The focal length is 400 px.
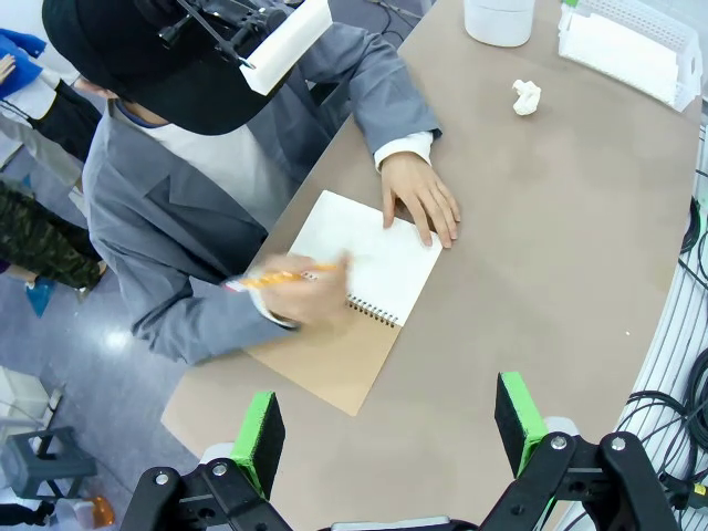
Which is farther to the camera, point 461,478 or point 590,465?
point 461,478

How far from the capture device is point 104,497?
150.1 centimetres

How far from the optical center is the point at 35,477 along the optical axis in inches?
47.58

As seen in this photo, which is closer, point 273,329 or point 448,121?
point 273,329

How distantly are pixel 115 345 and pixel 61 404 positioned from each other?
578 millimetres

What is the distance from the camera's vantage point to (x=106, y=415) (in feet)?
5.286

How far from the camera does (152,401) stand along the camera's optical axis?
1.577 m

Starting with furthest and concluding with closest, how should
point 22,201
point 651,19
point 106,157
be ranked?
point 22,201
point 651,19
point 106,157

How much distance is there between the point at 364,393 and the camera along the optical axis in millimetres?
532

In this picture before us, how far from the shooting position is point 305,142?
2.211ft

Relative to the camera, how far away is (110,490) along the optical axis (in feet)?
4.932

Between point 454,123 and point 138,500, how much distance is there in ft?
2.133

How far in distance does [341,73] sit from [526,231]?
40.2 centimetres

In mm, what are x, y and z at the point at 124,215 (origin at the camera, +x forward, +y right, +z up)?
(496, -323, 79)

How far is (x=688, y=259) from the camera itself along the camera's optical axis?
22.76 inches

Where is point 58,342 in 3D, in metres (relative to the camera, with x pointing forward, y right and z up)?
(1.813, -1.682, -0.405)

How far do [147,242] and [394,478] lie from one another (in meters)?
0.477

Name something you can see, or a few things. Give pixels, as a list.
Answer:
- pencil (291, 278)
